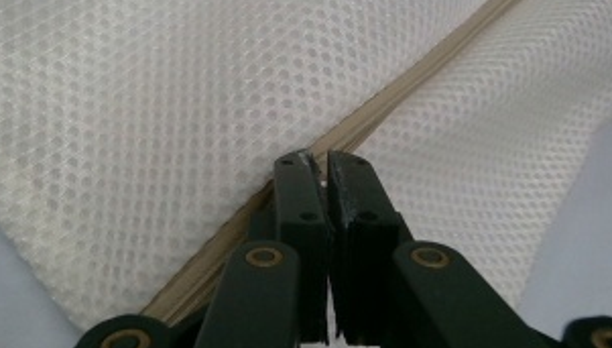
**Work out which of the spot at x=55, y=121 and the spot at x=501, y=310 is closer to the camera. Reply in plain English.**
It's the spot at x=501, y=310.

**Out of the spot at x=62, y=49 and the spot near x=407, y=80, which is closer in? Reply in plain English.**
Pretty sure it's the spot at x=62, y=49.

**Tell me the distance between the camera and the spot at x=560, y=149. Reply in plain English.**
Looks like 0.191 meters.

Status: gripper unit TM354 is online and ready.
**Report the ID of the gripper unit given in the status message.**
TM354

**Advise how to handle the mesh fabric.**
Pinch it gently and avoid snagging the mesh.

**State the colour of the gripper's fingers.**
Black

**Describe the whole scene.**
A black gripper with brass-coloured rings at its joints is positioned over a piece of white mesh fabric. A beige strip runs diagonally across the fabric, passing beneath the gripper's fingertips. A plain, pale surface is visible at the edges.

**What is the direct line distance between the spot at x=495, y=131 and the spot near x=407, y=80? Reply in plain English.**
I get 0.040 meters.

